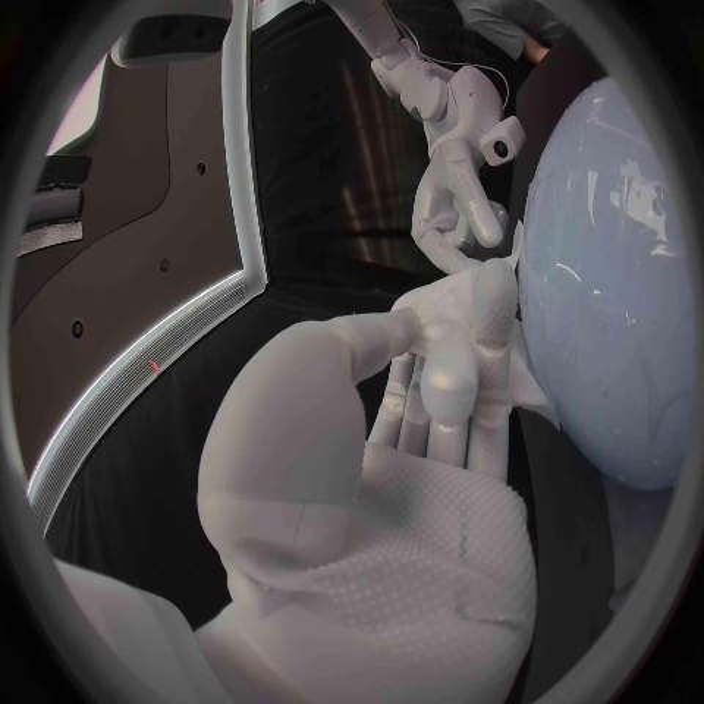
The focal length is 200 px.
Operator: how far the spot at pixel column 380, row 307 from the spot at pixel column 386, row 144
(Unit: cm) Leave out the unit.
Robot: 70.4
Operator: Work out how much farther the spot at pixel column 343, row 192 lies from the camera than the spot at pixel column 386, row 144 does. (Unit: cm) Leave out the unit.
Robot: 21.3
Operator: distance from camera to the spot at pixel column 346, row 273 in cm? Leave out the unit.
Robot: 125.3
